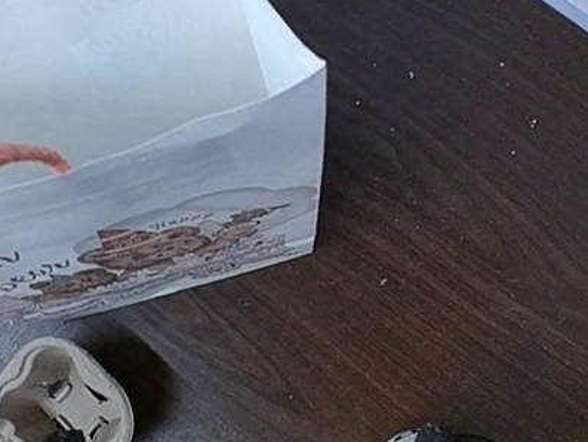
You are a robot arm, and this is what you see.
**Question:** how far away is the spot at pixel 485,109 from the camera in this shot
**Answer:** 395mm

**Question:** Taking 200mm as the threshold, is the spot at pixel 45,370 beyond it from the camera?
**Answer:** yes

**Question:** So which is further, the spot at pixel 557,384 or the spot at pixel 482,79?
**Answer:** the spot at pixel 482,79

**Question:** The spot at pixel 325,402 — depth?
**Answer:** 346mm

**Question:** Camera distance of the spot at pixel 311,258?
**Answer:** 371mm

